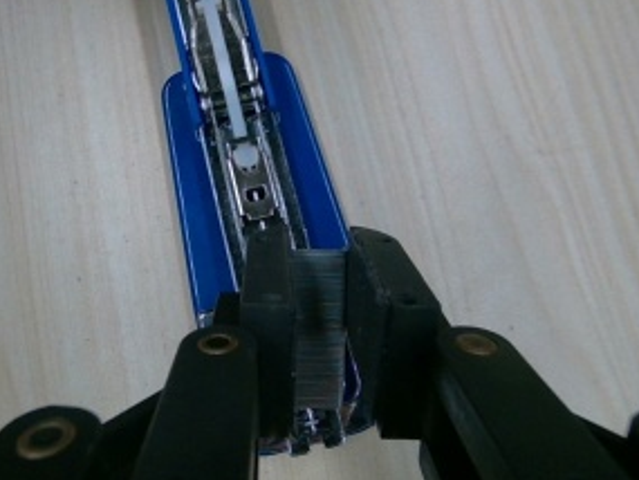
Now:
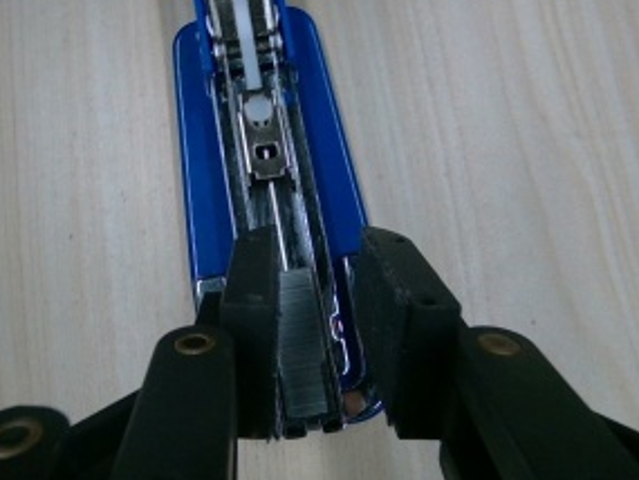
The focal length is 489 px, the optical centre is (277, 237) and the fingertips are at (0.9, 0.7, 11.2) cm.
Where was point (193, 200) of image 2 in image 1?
[191, 237]
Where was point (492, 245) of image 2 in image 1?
[468, 260]
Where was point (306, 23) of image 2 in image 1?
[283, 66]
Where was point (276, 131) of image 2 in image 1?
[264, 175]
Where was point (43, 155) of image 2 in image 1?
[47, 205]
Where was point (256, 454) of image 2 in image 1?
[267, 469]
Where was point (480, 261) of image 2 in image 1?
[459, 275]
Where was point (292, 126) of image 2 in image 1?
[277, 167]
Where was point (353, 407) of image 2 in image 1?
[348, 416]
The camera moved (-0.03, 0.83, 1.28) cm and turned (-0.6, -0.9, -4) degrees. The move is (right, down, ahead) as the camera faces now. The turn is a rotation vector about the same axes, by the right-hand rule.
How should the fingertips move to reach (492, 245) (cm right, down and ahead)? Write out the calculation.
Same point in image 1: (468, 260)
Lens distortion: small
Without the rotation = (468, 260) rotated by (0.6, 0.9, 4) degrees = (475, 269)
Shift in y = 269 - 245 = 24 px
Pixels from centre = 269 - 237 = 32 px
Depth = (focal length * move down - pixels from centre * move ahead) / shift = (489 * 0.83 - 32 * 1.28) / 24 = (405.87 - 40.96) / 24 = 364.91 / 24 = 15.2 cm
Right of the camera = (x - centre x) * depth / focal length = (492 - 277) * 15.2 / 489 = 6.7 cm
Down from the camera = (y - centre y) * depth / focal length = (245 - 237) * 15.2 / 489 = 0.2 cm
From the fingertips = (right, down, depth) - fingertips = (6.7, 0.2, 15.2) - (0.9, 0.7, 11.2) = (5.8, -0.5, 4.0) cm
Between the fingers? no
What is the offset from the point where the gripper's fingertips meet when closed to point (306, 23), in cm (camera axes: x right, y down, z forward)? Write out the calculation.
Same point in image 1: (283, 66)
Lens distortion: small
Without the rotation = (283, 66) rotated by (0.6, 0.9, 4) degrees = (303, 61)
Shift in y = 61 - 23 = 38 px
Pixels from centre = 61 - 237 = -176 px
Depth = (focal length * move down - pixels from centre * move ahead) / shift = (489 * 0.83 - (-176) * 1.28) / 38 = (405.87 - (-225.28)) / 38 = 631.15 / 38 = 16.6 cm
Right of the camera = (x - centre x) * depth / focal length = (306 - 277) * 16.6 / 489 = 1.0 cm
Down from the camera = (y - centre y) * depth / focal length = (23 - 237) * 16.6 / 489 = -7.3 cm
From the fingertips = (right, down, depth) - fingertips = (1.0, -7.3, 16.6) - (0.9, 0.7, 11.2) = (0.1, -8.0, 5.4) cm
Between the fingers? no
